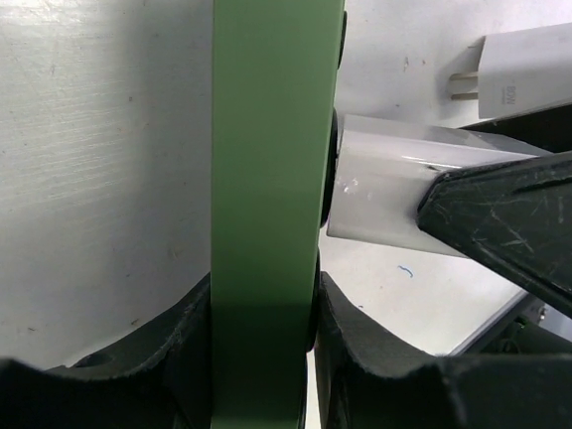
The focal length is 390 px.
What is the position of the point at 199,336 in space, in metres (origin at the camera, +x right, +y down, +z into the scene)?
(-0.022, 0.030, 0.096)

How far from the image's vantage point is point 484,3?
0.214 meters

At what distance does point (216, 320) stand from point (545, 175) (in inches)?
3.39

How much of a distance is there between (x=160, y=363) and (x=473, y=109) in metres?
0.243

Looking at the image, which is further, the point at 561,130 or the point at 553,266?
the point at 561,130

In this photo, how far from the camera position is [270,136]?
0.298 ft

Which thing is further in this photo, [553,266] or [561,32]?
[561,32]

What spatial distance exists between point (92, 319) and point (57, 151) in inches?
2.35

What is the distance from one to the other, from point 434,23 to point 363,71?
0.180 ft

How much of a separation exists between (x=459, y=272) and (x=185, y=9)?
28.2 cm

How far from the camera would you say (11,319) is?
0.391 feet

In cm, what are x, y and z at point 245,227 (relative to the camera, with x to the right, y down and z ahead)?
(-1.0, 0.3, 9.8)

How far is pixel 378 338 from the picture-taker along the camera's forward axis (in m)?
0.083

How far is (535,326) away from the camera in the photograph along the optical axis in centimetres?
42.7

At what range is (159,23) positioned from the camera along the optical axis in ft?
0.383

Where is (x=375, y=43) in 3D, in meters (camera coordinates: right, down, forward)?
(0.041, -0.078, 0.174)

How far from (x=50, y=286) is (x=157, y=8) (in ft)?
0.304

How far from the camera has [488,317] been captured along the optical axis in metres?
0.396

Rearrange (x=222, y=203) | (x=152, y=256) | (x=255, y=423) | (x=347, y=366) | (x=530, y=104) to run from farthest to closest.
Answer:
(x=530, y=104) → (x=152, y=256) → (x=255, y=423) → (x=222, y=203) → (x=347, y=366)

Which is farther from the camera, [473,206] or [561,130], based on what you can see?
[561,130]

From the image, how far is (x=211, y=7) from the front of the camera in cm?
12.4

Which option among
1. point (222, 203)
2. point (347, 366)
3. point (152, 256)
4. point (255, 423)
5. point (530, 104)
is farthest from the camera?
point (530, 104)

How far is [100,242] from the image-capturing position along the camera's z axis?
0.128 metres
